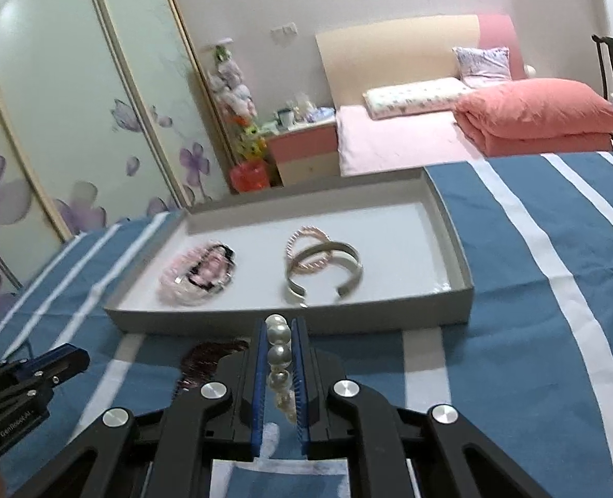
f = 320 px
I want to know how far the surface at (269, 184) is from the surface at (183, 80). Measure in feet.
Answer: 3.1
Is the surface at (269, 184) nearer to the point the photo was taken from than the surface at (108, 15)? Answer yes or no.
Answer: no
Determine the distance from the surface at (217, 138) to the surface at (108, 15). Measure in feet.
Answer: 4.1
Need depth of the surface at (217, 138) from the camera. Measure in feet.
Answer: 7.3
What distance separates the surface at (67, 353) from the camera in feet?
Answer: 0.6
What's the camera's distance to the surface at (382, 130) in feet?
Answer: 5.0
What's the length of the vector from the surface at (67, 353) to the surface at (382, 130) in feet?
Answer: 5.3
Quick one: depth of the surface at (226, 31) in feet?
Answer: 6.0
